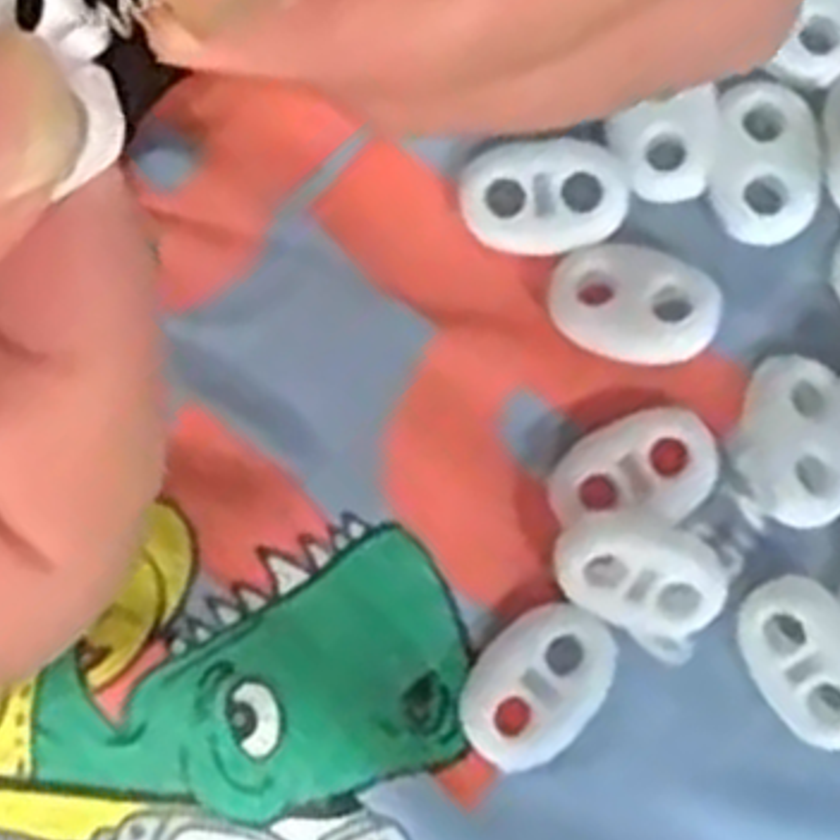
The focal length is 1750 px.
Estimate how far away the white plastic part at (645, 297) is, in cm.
23.1
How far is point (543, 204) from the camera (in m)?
0.231
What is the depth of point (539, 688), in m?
0.221
